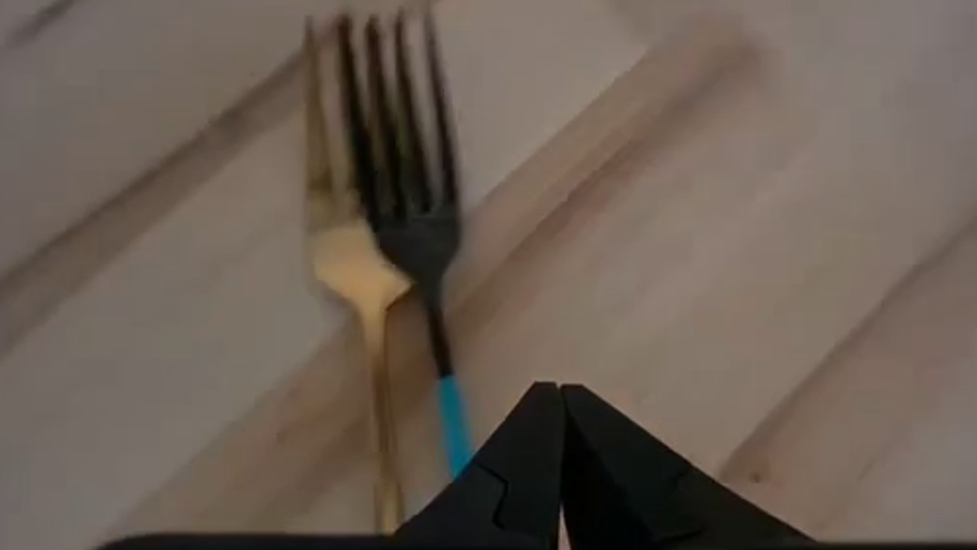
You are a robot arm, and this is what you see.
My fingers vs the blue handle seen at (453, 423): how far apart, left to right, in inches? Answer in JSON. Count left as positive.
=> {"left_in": 0.9}
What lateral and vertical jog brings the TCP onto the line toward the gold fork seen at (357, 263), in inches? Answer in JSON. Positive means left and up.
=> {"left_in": 1.8, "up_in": 0.6}
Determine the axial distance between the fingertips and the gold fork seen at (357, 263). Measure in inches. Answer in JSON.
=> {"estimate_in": 1.6}
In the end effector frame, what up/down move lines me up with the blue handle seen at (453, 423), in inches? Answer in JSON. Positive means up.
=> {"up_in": -0.8}
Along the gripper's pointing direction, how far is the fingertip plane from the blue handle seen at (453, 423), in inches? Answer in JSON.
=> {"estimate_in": 1.4}
